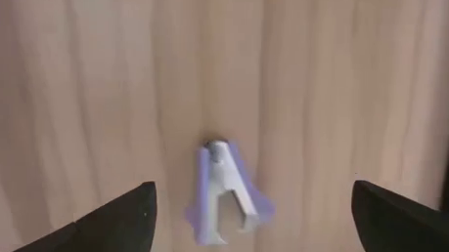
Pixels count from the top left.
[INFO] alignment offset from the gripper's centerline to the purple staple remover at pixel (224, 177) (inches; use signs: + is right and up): [-0.5, -0.9]
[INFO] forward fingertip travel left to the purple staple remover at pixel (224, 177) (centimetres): 5.7
